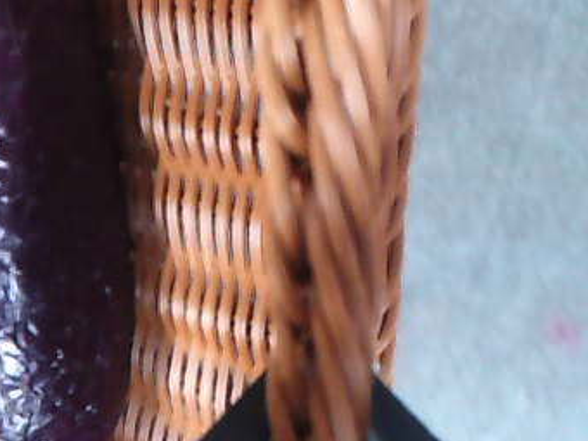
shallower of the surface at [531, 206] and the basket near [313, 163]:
the basket near [313, 163]
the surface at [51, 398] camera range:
156 millimetres
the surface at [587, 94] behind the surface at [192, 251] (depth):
56 millimetres
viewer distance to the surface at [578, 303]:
240 millimetres
